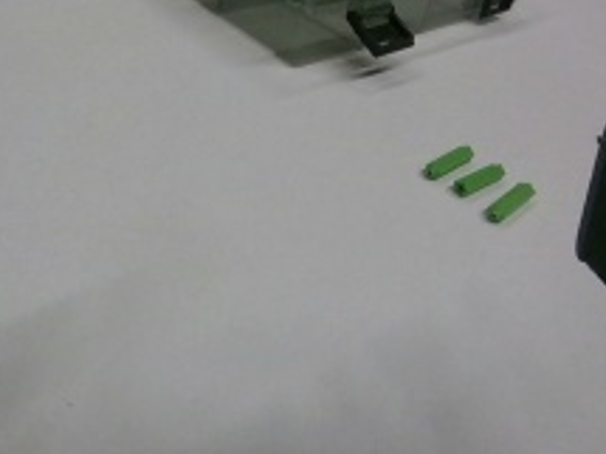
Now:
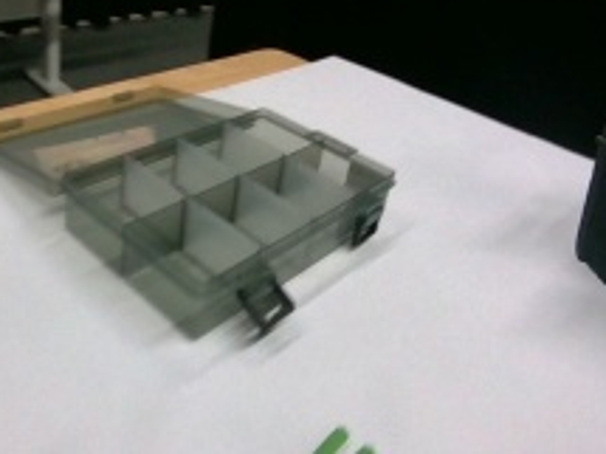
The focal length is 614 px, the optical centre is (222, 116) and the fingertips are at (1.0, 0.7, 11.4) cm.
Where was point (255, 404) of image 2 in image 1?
[363, 121]
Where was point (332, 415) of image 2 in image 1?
[455, 139]
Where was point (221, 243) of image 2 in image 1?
out of view
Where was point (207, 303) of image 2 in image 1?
[312, 36]
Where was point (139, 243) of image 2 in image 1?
out of view
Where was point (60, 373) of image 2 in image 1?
[147, 74]
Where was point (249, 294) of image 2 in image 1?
[361, 18]
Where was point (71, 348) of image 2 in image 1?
[161, 58]
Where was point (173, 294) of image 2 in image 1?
[274, 24]
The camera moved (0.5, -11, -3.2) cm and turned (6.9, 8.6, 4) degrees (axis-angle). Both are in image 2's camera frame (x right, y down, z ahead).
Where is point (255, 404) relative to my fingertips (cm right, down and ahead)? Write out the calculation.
Match in image 1: (363, 121)
Lens distortion: small
Corrected for the turn = (363, 121) rotated by (-6.9, -8.6, -4) degrees = (272, 188)
Shift in y = 188 - 404 = -216 px
Pixels from centre = 188 - 116 = 72 px
Depth = (focal length * move down - pixels from centre * move ahead) / shift = (614 * (-11) - 72 * (-3.2)) / (-216) = (-6754 - (-230.4)) / (-216) = -6523.6 / (-216) = 30.2 cm
Right of the camera = (x - centre x) * depth / focal length = (255 - 222) * 30.2 / 614 = 1.6 cm
Down from the camera = (y - centre y) * depth / focal length = (404 - 116) * 30.2 / 614 = 14.2 cm
From the fingertips = (right, down, depth) - fingertips = (1.6, 14.2, 30.2) - (1.0, 0.7, 11.4) = (0.6, 13.5, 18.8) cm
Between the fingers? no
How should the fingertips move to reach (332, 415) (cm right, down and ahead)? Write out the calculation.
Match in image 1: (455, 139)
Lens distortion: small
Corrected for the turn = (455, 139) rotated by (-6.9, -8.6, -4) degrees = (360, 198)
Shift in y = 198 - 415 = -217 px
Pixels from centre = 198 - 116 = 82 px
Depth = (focal length * move down - pixels from centre * move ahead) / shift = (614 * (-11) - 82 * (-3.2)) / (-217) = (-6754 - (-262.4)) / (-217) = -6491.6 / (-217) = 29.9 cm
Right of the camera = (x - centre x) * depth / focal length = (332 - 222) * 29.9 / 614 = 5.4 cm
Down from the camera = (y - centre y) * depth / focal length = (415 - 116) * 29.9 / 614 = 14.6 cm
From the fingertips = (right, down, depth) - fingertips = (5.4, 14.6, 29.9) - (1.0, 0.7, 11.4) = (4.4, 13.9, 18.5) cm
Between the fingers? no
